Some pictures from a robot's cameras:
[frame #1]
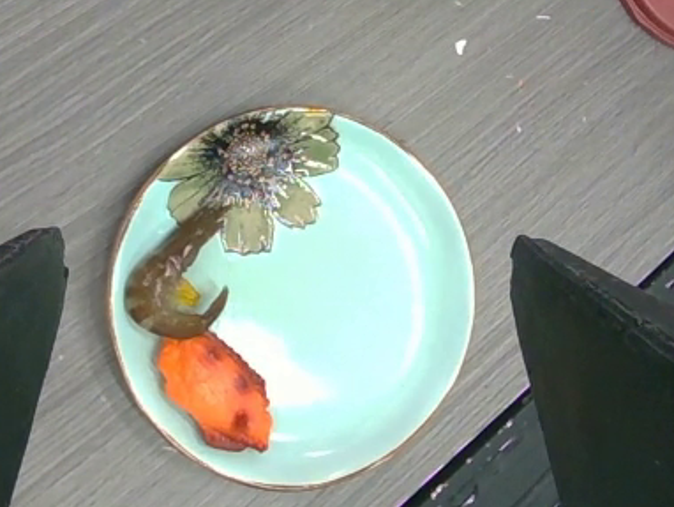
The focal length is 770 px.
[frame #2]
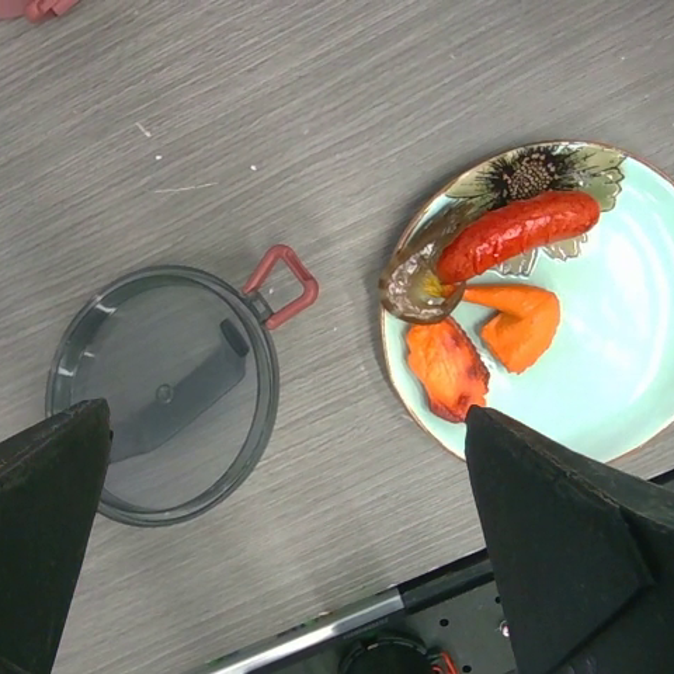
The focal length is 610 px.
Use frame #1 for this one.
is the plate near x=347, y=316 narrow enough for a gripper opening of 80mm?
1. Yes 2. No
2
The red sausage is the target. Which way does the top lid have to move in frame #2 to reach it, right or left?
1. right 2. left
1
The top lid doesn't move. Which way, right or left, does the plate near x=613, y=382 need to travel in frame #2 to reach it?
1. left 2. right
1
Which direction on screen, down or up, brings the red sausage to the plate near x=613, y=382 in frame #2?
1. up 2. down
2
